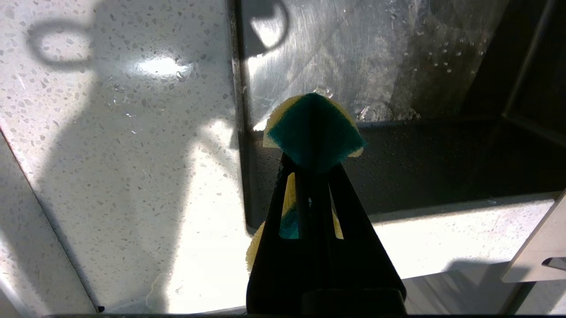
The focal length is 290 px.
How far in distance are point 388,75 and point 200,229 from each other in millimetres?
365

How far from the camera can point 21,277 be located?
20.2cm

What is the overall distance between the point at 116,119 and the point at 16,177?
8.1 cm

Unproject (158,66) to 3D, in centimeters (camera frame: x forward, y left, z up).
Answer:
(18.9, 8.2, 6.4)

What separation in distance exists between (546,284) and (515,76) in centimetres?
35.9

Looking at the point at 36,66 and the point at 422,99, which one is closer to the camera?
the point at 36,66

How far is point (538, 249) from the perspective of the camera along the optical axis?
372 mm

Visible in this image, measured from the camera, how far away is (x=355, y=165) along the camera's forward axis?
1.306ft

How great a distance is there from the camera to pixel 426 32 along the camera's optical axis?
0.429 m

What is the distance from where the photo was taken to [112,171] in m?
0.219

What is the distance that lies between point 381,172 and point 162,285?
0.957 feet

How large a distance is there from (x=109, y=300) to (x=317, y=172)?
0.292 meters

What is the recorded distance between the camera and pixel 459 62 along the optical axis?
456mm

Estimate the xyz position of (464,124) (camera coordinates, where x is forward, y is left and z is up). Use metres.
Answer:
(0.494, -0.316, 0.068)

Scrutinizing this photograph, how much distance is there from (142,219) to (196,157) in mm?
77

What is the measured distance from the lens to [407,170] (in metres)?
0.385

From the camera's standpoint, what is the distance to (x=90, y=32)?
0.174 m

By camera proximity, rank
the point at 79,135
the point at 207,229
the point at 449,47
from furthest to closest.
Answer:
the point at 449,47 → the point at 207,229 → the point at 79,135

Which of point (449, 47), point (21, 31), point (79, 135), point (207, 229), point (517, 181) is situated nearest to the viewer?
point (21, 31)

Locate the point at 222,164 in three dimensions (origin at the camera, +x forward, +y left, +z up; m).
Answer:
(0.232, 0.048, -0.001)

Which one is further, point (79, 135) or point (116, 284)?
point (116, 284)

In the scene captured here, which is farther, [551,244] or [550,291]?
[550,291]

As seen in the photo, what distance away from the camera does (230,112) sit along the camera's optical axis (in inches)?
8.37
